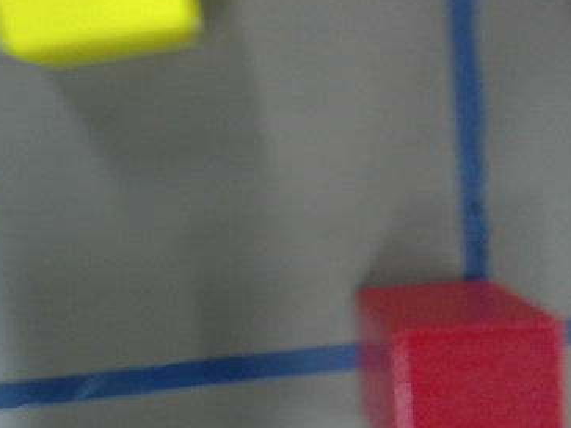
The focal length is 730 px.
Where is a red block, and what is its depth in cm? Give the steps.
Pixel: (460, 356)
Endpoints: (363, 388), (562, 377)
Size in pixels = √((562 - 363)² + (388 - 377)²) = 199 px
Physical size ≈ 6.0 cm
Distance from the camera = focal length × physical size / size in pixels = 730 × 6.0 / 199 = 22.0 cm
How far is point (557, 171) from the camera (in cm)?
24.3
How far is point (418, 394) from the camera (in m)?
0.20
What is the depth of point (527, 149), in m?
0.24
